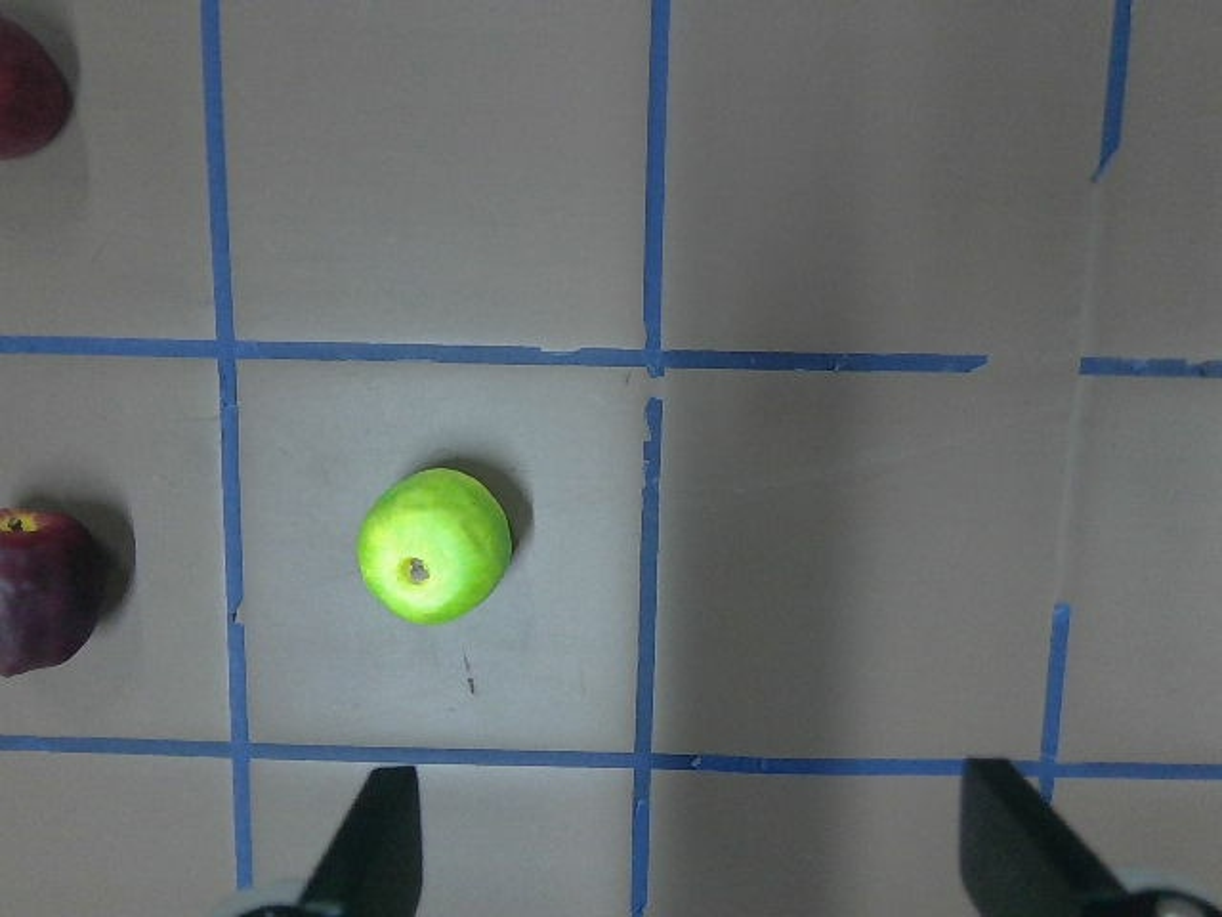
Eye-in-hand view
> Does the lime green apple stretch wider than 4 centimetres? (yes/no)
yes
